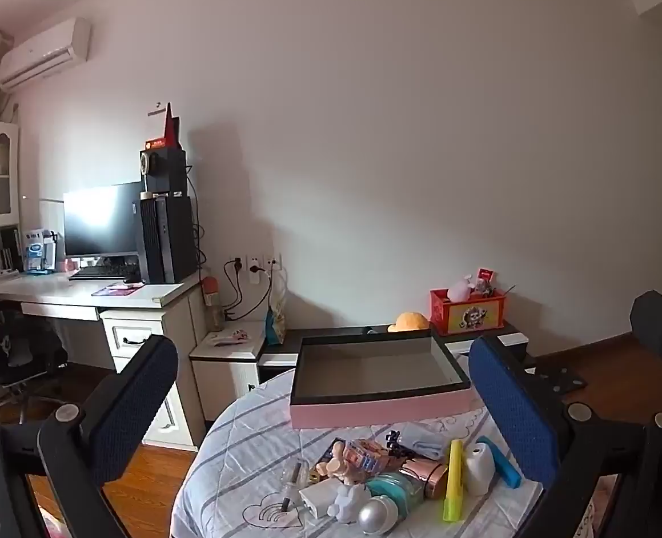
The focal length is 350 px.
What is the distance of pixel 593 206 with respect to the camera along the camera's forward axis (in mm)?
1663

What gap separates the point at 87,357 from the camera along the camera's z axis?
6.100 ft

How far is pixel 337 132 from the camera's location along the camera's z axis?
5.269 ft

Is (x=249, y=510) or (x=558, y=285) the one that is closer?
(x=249, y=510)

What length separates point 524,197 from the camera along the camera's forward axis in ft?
5.442

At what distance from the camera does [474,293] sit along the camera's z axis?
63.65 inches

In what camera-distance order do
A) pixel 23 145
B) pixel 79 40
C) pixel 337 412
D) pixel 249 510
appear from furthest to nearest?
pixel 23 145 → pixel 79 40 → pixel 337 412 → pixel 249 510

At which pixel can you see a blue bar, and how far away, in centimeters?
[500, 460], 36.5 centimeters

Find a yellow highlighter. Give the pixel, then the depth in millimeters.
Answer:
(453,478), 331 millimeters

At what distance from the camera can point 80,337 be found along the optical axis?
1.831 metres

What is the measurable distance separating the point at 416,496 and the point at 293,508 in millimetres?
140

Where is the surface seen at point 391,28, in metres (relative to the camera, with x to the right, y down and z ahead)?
(0.330, -1.244, 1.504)

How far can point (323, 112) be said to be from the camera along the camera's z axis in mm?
1589

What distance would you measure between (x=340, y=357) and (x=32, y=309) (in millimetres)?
1465

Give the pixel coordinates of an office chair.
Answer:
[8, 345]

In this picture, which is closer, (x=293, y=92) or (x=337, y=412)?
(x=337, y=412)

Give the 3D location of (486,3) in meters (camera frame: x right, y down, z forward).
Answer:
(0.928, -1.501, 1.455)

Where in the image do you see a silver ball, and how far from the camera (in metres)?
(374, 516), 0.300 metres

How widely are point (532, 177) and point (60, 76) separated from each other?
2961 mm

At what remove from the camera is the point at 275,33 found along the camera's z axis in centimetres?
150.9

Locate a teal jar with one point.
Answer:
(394, 488)

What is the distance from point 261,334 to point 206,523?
1.280 meters
